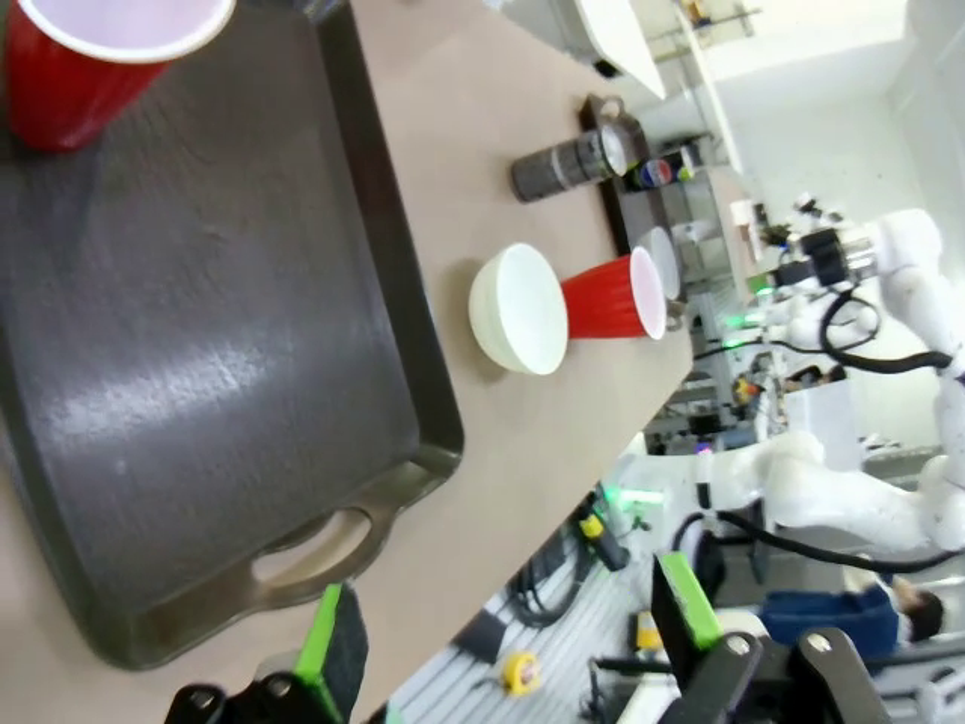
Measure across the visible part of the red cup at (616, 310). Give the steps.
Actual size: about 7.5 cm
Edge pixels: (609, 263), (621, 337)
Size in the image = sqrt((621 - 609)^2 + (337 - 263)^2) = 75 px
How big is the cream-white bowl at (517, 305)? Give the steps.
Actual size: about 10.5 cm
Edge pixels: (518, 245), (518, 371)
Size in the image = 371 - 245 = 126 px
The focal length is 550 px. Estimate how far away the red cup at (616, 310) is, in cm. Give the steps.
Depth = focal length * actual size / size in the image = 550 * 7.5 / 75 = 55.0 cm
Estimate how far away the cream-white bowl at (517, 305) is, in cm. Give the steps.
Depth = focal length * actual size / size in the image = 550 * 10.5 / 126 = 45.8 cm
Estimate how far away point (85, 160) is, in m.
0.212
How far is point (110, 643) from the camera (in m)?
0.192
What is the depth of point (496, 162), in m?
0.527
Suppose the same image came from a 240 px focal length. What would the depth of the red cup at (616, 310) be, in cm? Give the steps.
Depth = focal length * actual size / size in the image = 240 * 7.5 / 75 = 24.0 cm
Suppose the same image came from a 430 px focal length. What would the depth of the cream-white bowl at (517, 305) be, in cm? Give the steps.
Depth = focal length * actual size / size in the image = 430 * 10.5 / 126 = 35.8 cm
